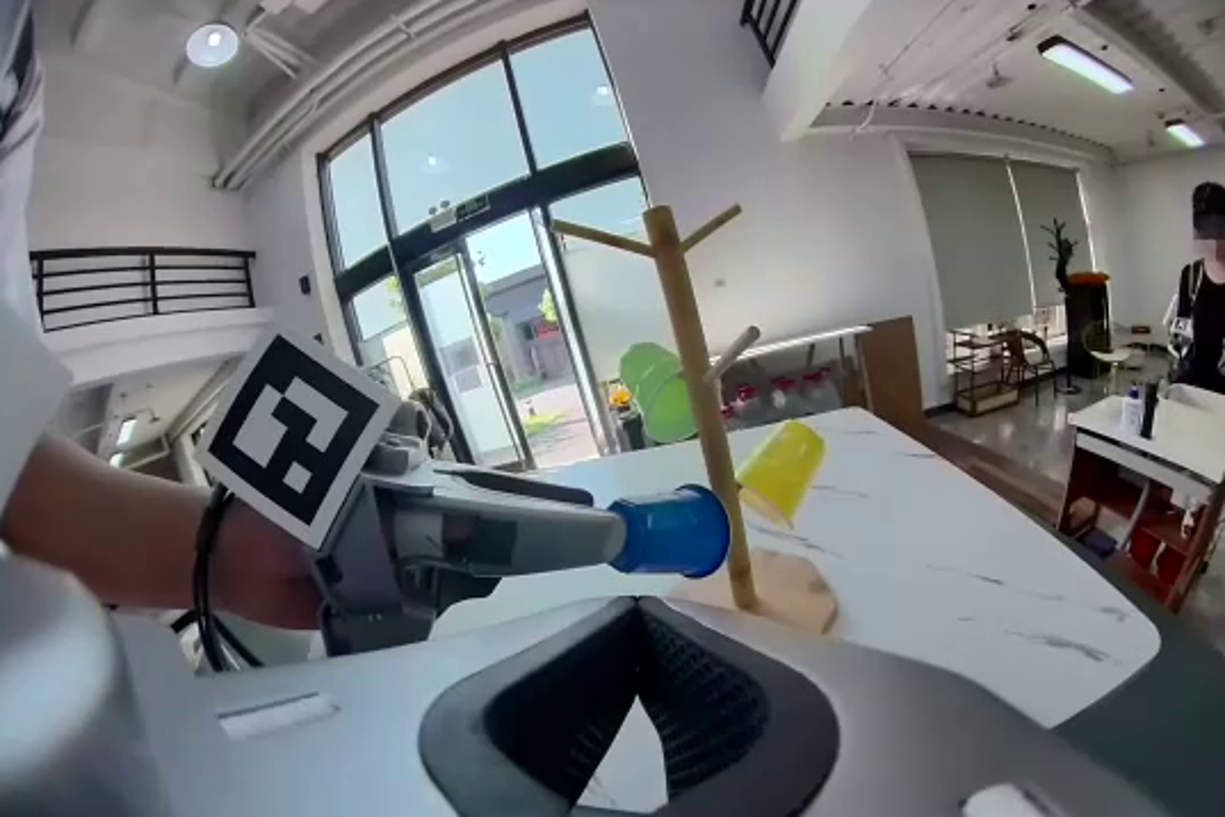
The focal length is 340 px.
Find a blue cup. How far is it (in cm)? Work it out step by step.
Position in the image: (676, 535)
Edges: (669, 494), (669, 573)
Span in the image = 573 - 494 = 79 px
Physical span ≈ 4.7 cm
Depth = focal length · physical span / span in the image = 340 · 4.7 / 79 = 20.2 cm
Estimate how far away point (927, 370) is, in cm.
271.7
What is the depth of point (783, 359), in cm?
245.9
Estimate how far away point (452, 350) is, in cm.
332.6
